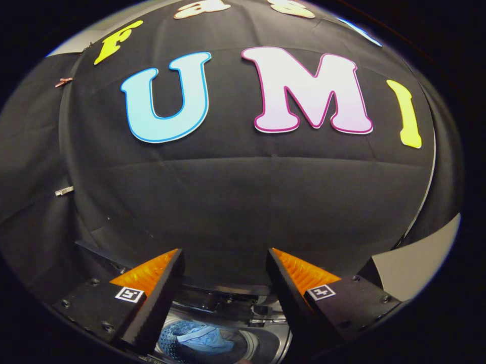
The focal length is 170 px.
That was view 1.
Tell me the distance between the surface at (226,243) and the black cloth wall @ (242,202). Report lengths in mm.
approximately 184 millimeters

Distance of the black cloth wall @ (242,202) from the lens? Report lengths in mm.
approximately 457 millimeters

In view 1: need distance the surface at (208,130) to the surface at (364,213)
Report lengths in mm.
approximately 559 millimeters

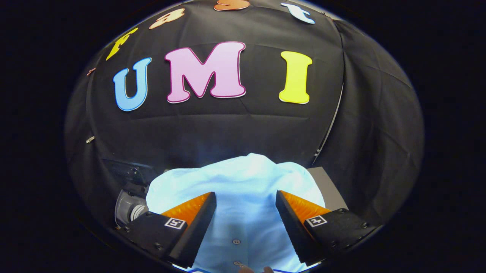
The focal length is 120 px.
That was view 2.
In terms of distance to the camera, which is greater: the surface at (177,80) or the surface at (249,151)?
the surface at (249,151)

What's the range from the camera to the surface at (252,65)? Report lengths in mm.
approximately 399 millimeters

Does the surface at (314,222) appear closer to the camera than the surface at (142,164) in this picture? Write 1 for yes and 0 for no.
1

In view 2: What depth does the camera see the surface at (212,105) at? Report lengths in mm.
approximately 474 millimeters

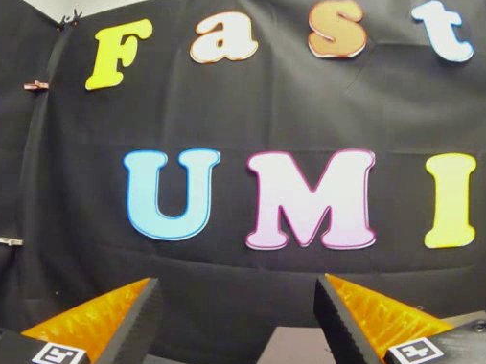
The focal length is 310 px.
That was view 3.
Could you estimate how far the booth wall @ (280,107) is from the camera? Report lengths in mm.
approximately 868 millimeters

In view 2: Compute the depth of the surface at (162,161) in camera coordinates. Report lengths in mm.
approximately 601 millimeters

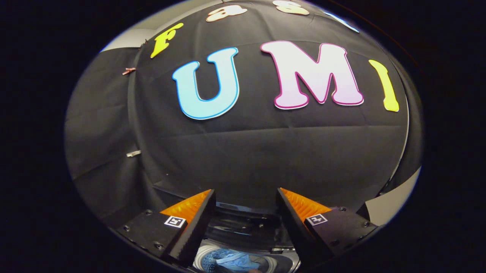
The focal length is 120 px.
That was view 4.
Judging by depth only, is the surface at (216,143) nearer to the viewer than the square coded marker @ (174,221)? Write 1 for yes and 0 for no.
0

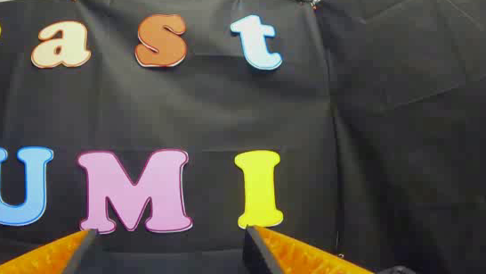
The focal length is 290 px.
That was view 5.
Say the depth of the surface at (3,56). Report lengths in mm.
approximately 776 millimeters

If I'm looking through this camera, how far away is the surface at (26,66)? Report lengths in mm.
approximately 799 millimeters

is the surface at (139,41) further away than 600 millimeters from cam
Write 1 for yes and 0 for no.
1

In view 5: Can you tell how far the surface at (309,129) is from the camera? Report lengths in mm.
approximately 1054 millimeters

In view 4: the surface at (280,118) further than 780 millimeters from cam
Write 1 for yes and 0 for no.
0

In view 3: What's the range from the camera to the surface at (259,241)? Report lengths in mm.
approximately 825 millimeters

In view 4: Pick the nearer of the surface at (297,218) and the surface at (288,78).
the surface at (297,218)

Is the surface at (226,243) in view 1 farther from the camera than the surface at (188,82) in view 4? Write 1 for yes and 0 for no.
1

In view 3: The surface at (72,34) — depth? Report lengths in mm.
approximately 1144 millimeters

